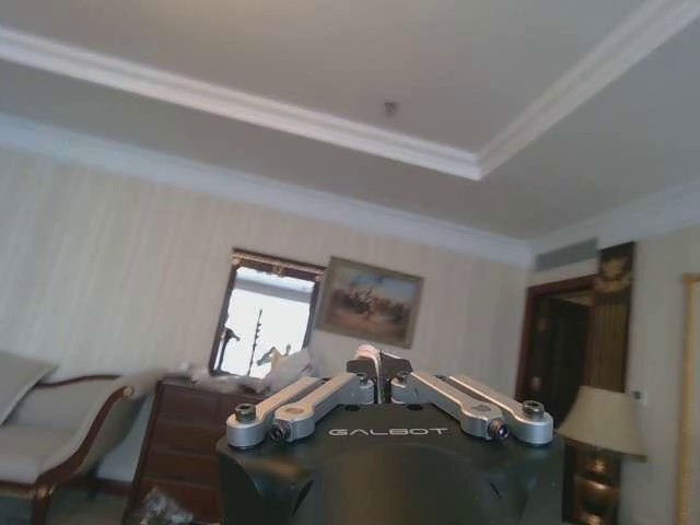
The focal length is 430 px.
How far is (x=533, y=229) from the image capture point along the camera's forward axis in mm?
3513

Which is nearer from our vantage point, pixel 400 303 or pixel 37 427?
pixel 37 427

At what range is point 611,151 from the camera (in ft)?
7.24

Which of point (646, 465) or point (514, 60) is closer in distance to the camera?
point (514, 60)

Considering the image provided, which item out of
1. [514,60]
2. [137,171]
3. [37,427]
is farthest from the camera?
[137,171]

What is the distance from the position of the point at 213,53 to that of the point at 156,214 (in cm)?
154.0

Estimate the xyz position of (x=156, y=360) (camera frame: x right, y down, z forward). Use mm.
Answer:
(-1435, 681, 3159)

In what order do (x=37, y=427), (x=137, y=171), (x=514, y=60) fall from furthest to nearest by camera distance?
(x=137, y=171), (x=37, y=427), (x=514, y=60)

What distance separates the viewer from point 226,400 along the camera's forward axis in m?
2.76

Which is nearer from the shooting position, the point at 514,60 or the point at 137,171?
the point at 514,60

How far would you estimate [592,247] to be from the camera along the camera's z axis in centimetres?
307.1

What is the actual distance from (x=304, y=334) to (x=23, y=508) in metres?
1.98

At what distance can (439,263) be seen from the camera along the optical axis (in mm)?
3701

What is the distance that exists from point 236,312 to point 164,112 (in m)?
1.48

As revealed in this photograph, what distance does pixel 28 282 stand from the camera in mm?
3077

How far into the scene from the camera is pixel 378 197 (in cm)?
342.5

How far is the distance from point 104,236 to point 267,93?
5.721 ft

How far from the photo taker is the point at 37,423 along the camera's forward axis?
280.2cm

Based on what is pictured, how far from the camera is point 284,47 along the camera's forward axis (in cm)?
207.0

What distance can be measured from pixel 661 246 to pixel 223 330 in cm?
293.5

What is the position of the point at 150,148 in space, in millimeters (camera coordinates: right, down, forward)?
(-1530, -910, 3256)

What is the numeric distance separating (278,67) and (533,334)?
284.9 cm

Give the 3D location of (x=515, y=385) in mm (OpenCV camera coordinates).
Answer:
(1379, 991, 3621)
